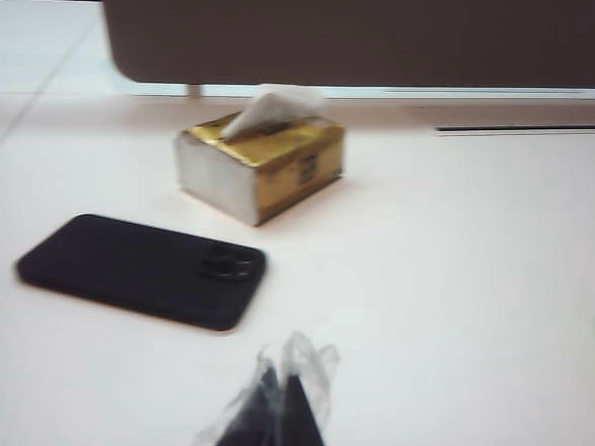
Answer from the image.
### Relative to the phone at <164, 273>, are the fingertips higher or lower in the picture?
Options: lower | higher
lower

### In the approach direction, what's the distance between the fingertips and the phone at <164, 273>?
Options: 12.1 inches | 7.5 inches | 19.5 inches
7.5 inches

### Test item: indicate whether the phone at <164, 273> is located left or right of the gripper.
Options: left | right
left

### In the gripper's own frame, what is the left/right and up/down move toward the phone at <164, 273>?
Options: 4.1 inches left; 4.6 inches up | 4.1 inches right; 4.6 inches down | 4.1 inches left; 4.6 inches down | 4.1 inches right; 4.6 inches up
4.1 inches left; 4.6 inches down

